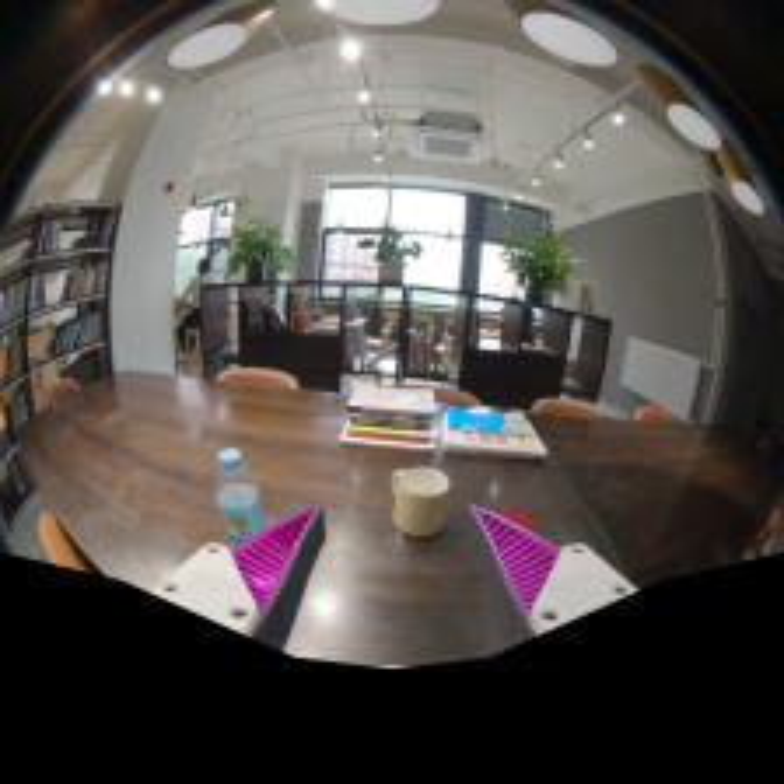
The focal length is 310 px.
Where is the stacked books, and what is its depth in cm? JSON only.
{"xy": [442, 428], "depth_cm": 83.0}
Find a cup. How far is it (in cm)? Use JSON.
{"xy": [421, 502], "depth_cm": 44.1}
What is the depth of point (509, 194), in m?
4.947
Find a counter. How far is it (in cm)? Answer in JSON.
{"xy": [159, 439], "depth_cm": 64.2}
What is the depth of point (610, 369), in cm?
372.4
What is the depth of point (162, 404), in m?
0.867
